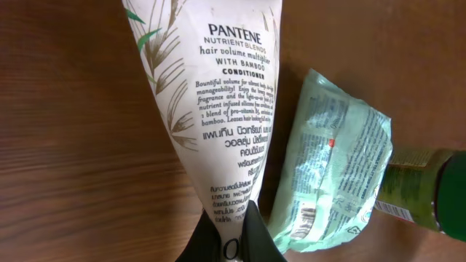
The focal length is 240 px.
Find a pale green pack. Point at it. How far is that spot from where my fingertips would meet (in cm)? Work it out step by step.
Where the fingertips would meet: pixel (231, 215), depth ≈ 9.5 cm
Pale green pack: pixel (338, 149), depth ≈ 16.6 cm
Forward = object depth - fingertip depth = 16.6 - 9.5 = 7.1 cm
Right of the fingertips ≈ 7.5 cm
Down from the fingertips ≈ -2.1 cm
Distance = √(forward² + right² + down²) = √(7.1² + 7.5² + (-2.1)²) = 10.5 cm
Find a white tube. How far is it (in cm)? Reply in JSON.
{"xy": [207, 40], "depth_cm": 8.2}
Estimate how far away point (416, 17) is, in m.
0.259
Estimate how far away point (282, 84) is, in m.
0.184
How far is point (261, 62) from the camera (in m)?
0.094
